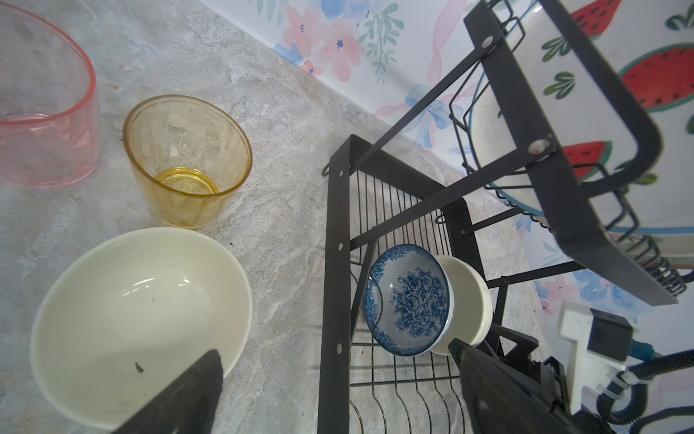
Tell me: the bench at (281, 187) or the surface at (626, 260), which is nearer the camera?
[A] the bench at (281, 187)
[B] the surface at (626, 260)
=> [B] the surface at (626, 260)
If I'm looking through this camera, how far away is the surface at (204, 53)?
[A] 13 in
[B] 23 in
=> [A] 13 in
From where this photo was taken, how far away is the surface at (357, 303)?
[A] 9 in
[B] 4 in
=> [A] 9 in
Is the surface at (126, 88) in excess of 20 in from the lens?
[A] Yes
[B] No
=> [B] No
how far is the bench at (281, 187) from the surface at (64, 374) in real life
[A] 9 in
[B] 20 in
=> [A] 9 in
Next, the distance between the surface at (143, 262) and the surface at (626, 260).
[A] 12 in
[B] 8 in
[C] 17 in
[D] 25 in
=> [A] 12 in
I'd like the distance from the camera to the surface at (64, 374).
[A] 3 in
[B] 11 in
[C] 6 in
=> [C] 6 in
